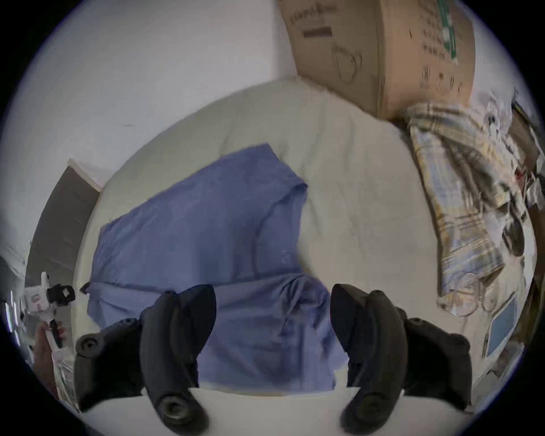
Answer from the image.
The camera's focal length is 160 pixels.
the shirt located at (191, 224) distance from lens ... 24 cm
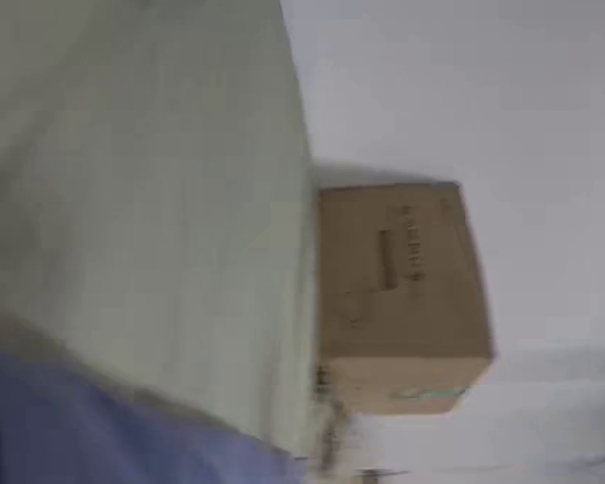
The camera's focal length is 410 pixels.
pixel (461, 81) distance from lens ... 104 cm
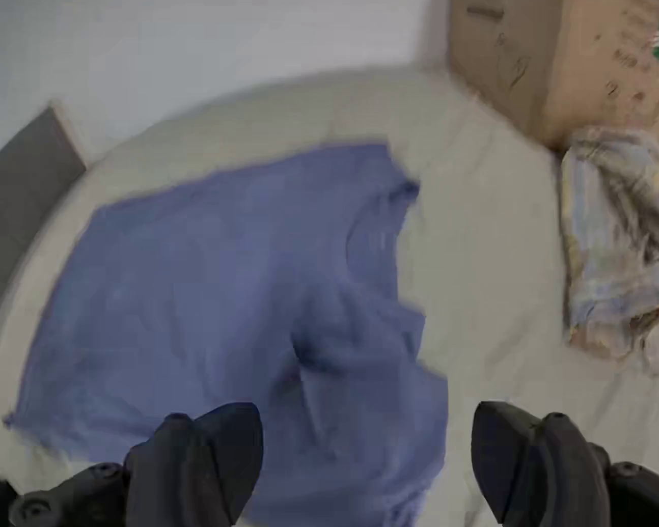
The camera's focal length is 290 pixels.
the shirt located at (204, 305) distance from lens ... 31 cm
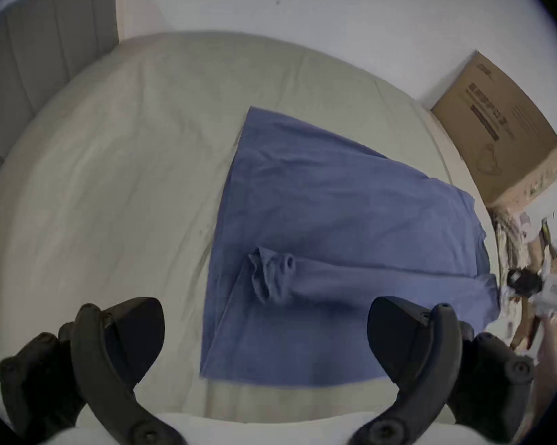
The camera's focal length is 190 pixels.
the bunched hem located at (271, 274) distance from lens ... 17 cm
